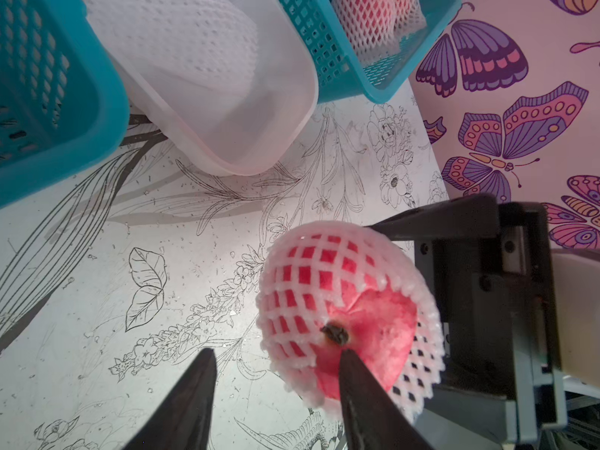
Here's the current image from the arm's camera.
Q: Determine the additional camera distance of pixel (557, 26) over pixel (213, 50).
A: Close to 5.8 inches.
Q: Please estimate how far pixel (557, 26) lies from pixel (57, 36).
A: I get 24.3 inches.
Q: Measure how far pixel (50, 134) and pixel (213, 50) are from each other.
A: Best guess: 6.8 inches.
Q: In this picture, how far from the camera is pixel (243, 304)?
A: That's 10.7 inches.
